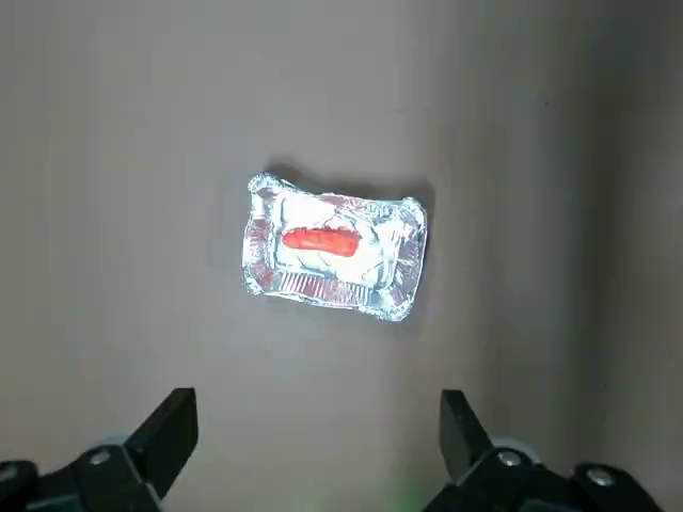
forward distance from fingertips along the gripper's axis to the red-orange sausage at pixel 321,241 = 37.7cm
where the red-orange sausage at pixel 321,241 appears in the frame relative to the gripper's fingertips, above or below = above
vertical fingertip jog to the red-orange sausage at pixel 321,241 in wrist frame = up by 2.9cm
